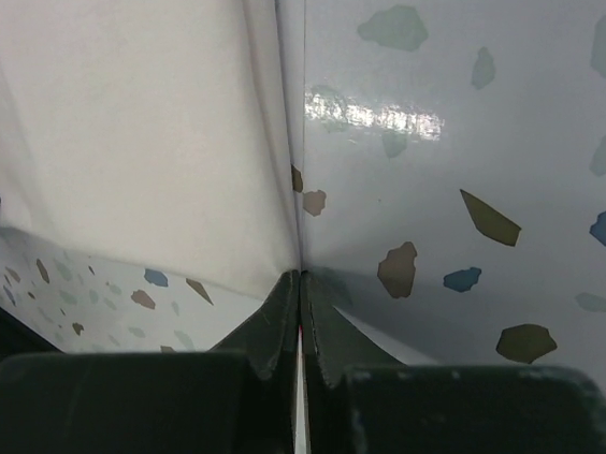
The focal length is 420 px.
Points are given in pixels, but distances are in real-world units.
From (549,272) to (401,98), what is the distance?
0.186 ft

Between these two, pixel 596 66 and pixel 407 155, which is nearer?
pixel 596 66

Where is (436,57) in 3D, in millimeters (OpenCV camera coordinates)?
(31, -39, 97)

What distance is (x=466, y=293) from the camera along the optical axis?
4.66 inches

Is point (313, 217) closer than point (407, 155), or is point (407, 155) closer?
point (407, 155)

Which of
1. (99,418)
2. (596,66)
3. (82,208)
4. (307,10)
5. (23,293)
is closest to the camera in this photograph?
(99,418)

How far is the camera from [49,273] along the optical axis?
0.937 feet

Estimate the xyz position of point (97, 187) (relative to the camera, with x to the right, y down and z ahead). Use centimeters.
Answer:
(-9.3, -1.8, 19.1)

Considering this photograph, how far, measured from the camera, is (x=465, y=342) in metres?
0.12

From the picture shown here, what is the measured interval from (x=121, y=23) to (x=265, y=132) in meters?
0.07

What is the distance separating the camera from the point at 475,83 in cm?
9.5

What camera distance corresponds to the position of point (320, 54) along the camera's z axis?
11.3cm

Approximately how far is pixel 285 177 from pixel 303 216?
14 mm

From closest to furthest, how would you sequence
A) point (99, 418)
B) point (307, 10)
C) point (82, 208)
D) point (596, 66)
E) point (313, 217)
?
point (99, 418)
point (596, 66)
point (307, 10)
point (313, 217)
point (82, 208)

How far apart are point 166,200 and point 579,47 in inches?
5.56

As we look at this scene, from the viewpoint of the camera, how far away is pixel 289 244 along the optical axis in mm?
144

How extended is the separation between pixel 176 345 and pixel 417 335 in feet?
0.47

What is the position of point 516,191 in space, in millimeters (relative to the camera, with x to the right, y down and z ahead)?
(51, -8, 100)

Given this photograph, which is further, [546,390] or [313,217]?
[313,217]

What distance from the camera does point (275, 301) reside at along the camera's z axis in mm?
112

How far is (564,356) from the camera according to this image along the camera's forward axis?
0.11 metres

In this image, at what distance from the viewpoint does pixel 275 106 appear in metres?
0.12

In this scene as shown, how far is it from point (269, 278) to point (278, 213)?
28 millimetres
